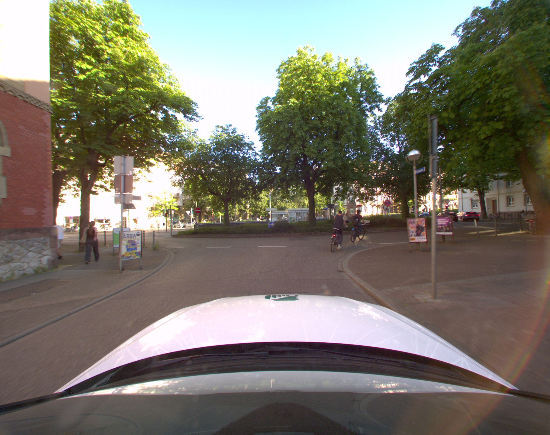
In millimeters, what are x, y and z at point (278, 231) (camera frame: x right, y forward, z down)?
(-44, 17712, 1259)

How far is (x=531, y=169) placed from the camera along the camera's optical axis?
17.9 metres

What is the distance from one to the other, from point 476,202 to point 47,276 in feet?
183

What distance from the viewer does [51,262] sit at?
6667 millimetres

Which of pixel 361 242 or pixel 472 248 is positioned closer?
pixel 472 248

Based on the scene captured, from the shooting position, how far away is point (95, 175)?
11.2m

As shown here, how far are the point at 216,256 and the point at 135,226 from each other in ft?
155

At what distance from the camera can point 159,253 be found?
979 centimetres

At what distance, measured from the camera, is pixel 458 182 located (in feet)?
118

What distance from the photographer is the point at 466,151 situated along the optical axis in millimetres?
9072

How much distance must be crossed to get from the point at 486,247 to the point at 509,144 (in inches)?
185

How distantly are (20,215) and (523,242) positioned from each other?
17.3m

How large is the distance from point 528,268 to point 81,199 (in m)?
17.5

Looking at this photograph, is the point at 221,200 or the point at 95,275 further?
the point at 221,200

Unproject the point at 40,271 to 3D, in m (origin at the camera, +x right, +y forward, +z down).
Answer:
(-7.33, 6.34, 1.68)

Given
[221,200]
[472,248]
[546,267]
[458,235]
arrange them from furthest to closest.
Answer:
[221,200] → [458,235] → [472,248] → [546,267]

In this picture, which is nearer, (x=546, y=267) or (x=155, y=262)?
(x=546, y=267)

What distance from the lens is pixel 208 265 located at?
22.3 feet

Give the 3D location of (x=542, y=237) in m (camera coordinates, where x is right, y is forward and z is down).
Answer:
(11.64, 9.08, 0.94)

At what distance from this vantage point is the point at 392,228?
58.4 ft

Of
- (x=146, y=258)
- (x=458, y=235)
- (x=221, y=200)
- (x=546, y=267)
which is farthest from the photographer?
(x=221, y=200)

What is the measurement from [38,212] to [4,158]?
166cm

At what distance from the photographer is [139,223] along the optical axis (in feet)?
153
